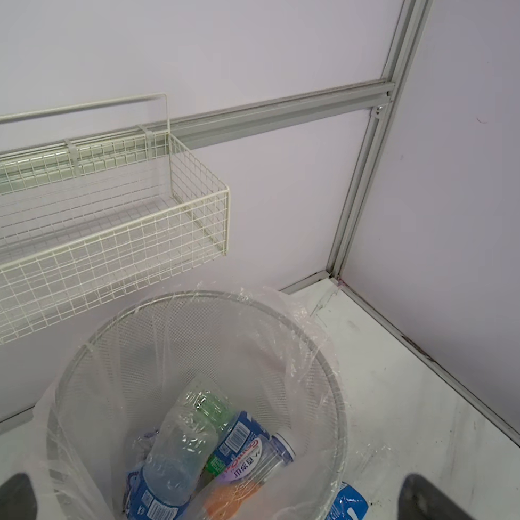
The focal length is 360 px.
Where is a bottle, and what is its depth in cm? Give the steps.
Pixel: (199, 417)
Edges: (151, 449), (198, 474)
Size in the image = √((198 − 151)² + (474 − 449)²) = 53 px
Actual size ≈ 6.3 cm
Distance = focal length × actual size / size in the image = 360 × 6.3 / 53 = 42.8 cm
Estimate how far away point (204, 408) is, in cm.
46.5
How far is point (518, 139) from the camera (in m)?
0.522
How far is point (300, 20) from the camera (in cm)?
48.7
